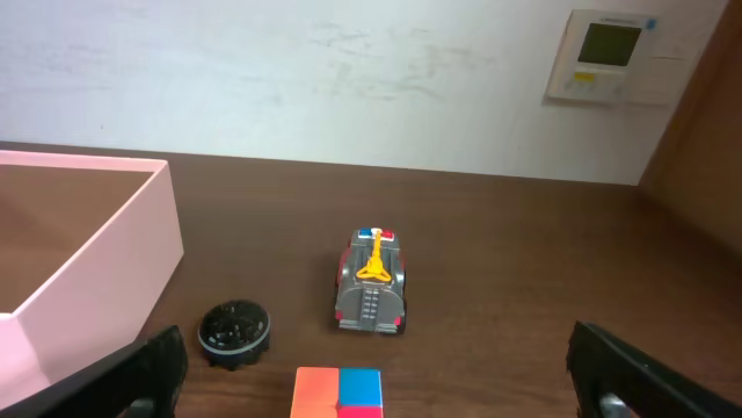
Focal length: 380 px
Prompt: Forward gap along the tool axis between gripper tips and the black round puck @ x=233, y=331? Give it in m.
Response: Roughly 0.140 m

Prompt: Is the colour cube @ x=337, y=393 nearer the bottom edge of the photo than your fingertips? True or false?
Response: True

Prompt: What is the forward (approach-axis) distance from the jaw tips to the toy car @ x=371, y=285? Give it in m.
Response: Roughly 0.146 m

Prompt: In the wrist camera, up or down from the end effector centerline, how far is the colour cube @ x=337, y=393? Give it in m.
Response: 0.112 m down

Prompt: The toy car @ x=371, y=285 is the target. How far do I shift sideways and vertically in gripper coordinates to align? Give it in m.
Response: 0.002 m right, 0.087 m down

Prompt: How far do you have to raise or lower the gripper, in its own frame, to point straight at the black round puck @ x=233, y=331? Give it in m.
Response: 0.126 m down

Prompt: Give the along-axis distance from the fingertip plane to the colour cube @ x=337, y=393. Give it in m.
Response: Roughly 0.077 m

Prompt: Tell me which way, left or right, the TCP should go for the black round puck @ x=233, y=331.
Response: Left

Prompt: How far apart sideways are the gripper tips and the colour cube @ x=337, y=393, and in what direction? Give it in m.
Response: 0.017 m left

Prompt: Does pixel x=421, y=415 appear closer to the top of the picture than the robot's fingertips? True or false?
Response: False

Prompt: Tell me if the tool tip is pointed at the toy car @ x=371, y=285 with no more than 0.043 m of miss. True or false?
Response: False

